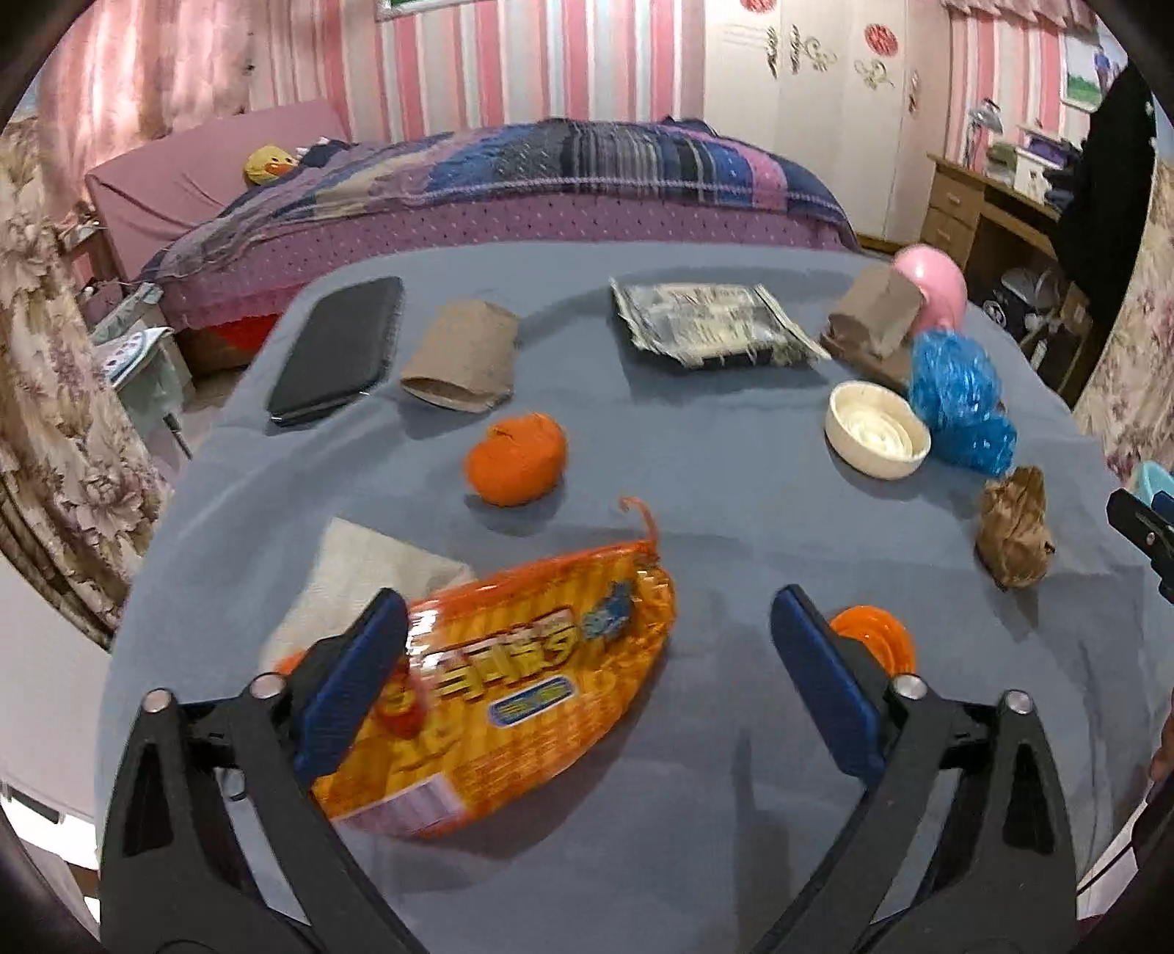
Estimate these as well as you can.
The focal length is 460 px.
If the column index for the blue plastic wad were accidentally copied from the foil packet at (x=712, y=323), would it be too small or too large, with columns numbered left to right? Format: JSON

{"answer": "too small"}

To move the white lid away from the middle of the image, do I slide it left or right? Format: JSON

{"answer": "right"}

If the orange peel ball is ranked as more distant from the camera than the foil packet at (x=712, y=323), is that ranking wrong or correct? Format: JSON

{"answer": "wrong"}

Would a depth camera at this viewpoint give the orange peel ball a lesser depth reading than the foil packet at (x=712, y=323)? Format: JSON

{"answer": "yes"}

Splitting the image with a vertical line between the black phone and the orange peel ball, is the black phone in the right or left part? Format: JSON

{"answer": "left"}

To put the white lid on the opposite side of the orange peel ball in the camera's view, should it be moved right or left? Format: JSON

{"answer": "left"}

